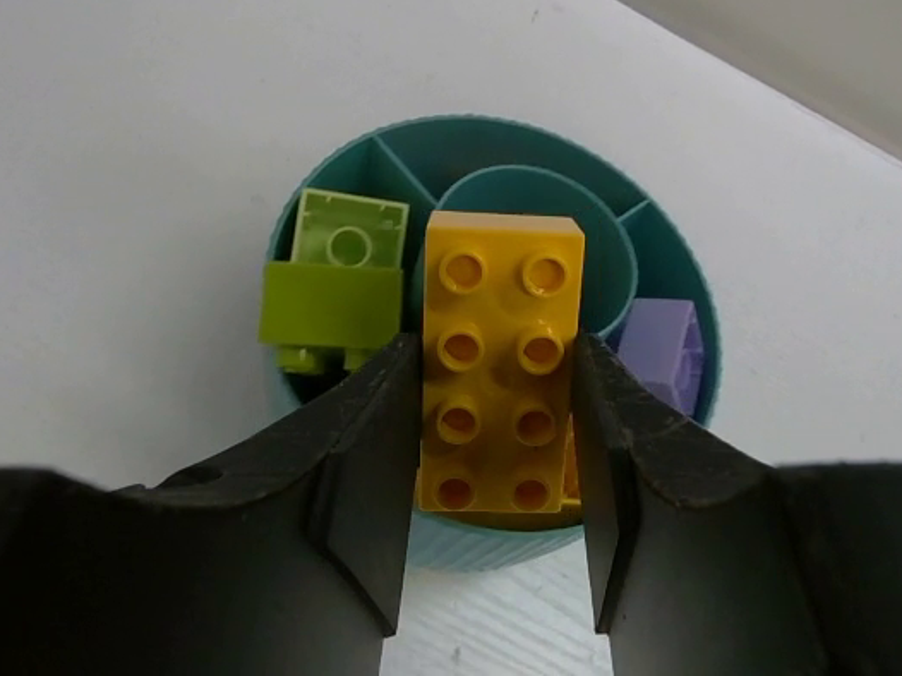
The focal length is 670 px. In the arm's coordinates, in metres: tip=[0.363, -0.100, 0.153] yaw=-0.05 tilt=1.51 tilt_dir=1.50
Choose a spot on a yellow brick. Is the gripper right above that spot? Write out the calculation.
Yellow brick: pixel (503, 273)
Spot straight below the gripper: (494, 346)
Error right in the picture ≈ -0.004 m
Error up in the picture ≈ 0.006 m
Picture right, in the arm's axes = (cos(yaw), sin(yaw)) = (cos(-0.05), sin(-0.05)) = (0.999, -0.050)
Picture up, in the arm's axes = (-sin(yaw), cos(yaw)) = (0.050, 0.999)
Move = error right * picture right + error up * picture up = -0.004 * (0.999, -0.050) + 0.006 * (0.050, 0.999) = (-0.004, 0.006) m
New position = tip + move = (0.363, -0.100) + (-0.004, 0.006) = (0.359, -0.094) m
Length of the move = sqrt((-0.004)^2 + 0.006^2) = 0.007 m
Lined up (within 0.02 m)? 0.007 < 0.02, so yes
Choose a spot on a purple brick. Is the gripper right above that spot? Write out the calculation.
Purple brick: pixel (659, 342)
Spot straight below the gripper: (494, 346)
Error right in the picture ≈ 0.062 m
Error up in the picture ≈ 0.028 m
Picture right, in the arm's axes = (cos(yaw), sin(yaw)) = (cos(-0.05), sin(-0.05)) = (0.999, -0.050)
Picture up, in the arm's axes = (-sin(yaw), cos(yaw)) = (0.050, 0.999)
Move = error right * picture right + error up * picture up = 0.062 * (0.999, -0.050) + 0.028 * (0.050, 0.999) = (0.063, 0.025) m
New position = tip + move = (0.363, -0.100) + (0.063, 0.025) = (0.426, -0.075) m
Length of the move = sqrt(0.063^2 + 0.025^2) = 0.068 m
Lined up (within 0.02 m)? 0.068 >= 0.02, so no
